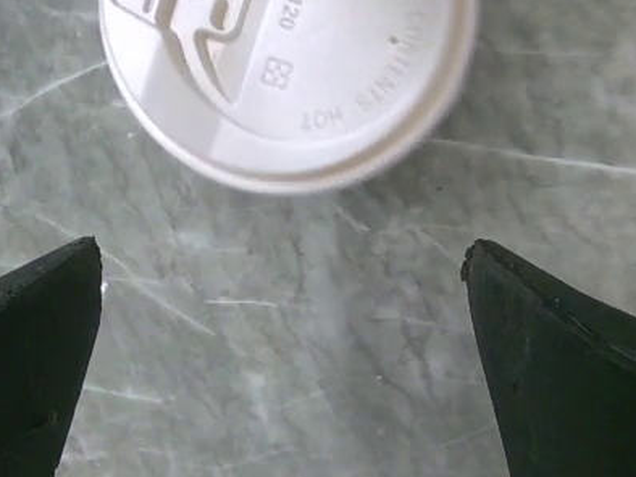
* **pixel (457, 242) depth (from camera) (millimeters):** 260
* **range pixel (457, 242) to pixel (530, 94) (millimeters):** 65
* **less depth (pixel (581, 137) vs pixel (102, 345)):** pixel (581, 137)
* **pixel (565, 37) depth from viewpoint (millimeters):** 241
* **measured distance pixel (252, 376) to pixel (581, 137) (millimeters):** 168
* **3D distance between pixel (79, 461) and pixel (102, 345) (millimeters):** 57
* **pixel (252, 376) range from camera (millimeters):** 281
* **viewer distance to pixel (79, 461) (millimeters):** 298
